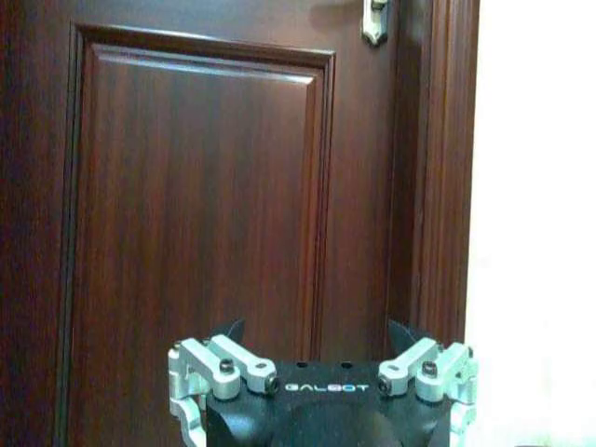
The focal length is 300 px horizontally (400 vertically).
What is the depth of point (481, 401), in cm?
44.9
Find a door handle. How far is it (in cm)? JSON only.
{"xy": [373, 25], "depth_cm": 53.8}
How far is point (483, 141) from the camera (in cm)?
45.9
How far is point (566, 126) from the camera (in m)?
0.47
